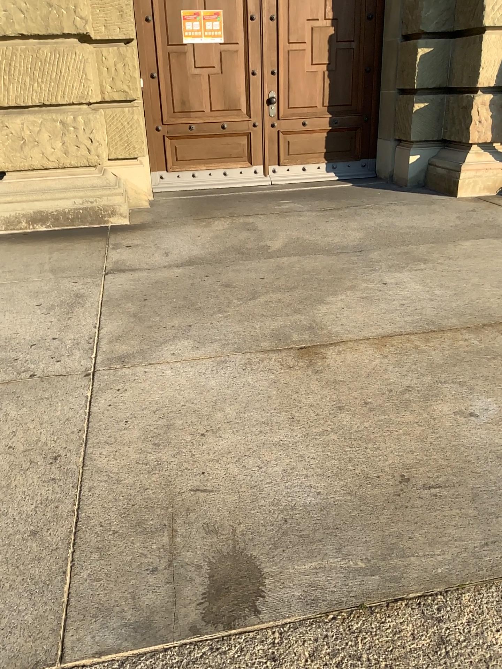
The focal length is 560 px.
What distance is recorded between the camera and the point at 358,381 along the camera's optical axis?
7.52 ft

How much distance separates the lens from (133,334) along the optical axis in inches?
109

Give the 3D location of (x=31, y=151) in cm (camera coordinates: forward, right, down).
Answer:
(464, -183, -147)

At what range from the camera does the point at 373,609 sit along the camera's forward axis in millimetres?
1312

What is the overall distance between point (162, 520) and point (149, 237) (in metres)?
3.09

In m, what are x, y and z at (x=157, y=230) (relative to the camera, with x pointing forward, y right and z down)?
(4.56, -0.76, -0.80)

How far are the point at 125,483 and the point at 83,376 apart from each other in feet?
2.57

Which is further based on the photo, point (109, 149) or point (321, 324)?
point (109, 149)

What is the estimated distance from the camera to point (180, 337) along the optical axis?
2.73 metres

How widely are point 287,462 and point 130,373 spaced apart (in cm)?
90

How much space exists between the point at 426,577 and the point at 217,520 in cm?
58

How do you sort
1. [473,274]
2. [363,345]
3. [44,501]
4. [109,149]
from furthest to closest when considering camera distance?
1. [109,149]
2. [473,274]
3. [363,345]
4. [44,501]

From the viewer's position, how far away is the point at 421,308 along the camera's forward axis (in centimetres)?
296

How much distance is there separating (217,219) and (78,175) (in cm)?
123

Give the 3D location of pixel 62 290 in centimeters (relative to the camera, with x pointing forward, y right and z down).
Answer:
(338, -114, -23)

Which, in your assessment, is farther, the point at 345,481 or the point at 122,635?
the point at 345,481

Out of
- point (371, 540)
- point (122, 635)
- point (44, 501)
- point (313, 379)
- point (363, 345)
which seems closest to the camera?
point (122, 635)

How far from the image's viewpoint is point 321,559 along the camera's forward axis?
1.44m

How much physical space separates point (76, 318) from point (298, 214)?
2.52 m

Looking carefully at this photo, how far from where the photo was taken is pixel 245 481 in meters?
1.74

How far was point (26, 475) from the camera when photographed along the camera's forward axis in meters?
1.79

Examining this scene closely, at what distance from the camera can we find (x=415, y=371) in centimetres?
235
